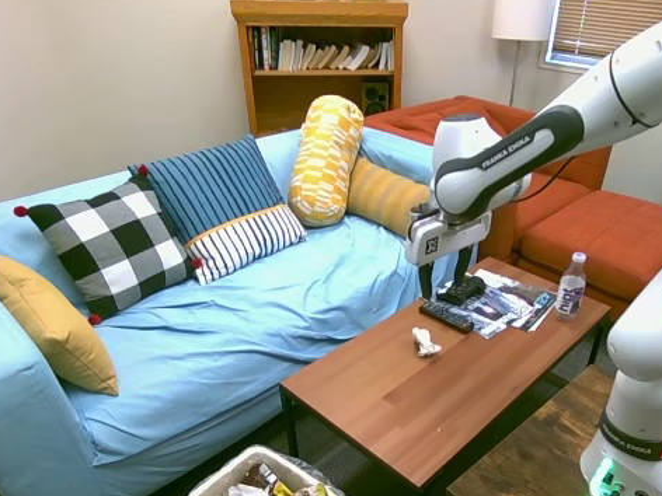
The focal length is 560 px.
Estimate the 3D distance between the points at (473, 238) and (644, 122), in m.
0.43
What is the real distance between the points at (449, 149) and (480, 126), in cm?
6.1
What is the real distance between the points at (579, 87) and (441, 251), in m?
0.39
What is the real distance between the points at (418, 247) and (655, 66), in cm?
46.3
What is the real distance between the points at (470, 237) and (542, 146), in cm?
34.5
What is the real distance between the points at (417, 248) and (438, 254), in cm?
6.1
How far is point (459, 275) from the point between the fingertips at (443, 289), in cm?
4.4
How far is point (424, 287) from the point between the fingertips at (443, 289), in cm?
5.7
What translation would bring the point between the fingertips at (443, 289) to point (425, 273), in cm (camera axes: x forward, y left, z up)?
-7.0, 4.2, 2.6
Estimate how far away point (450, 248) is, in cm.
105.8
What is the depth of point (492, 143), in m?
0.90
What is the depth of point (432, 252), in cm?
102.8
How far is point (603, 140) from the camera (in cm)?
73.8
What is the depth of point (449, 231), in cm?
103.5
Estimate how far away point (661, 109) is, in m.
0.68
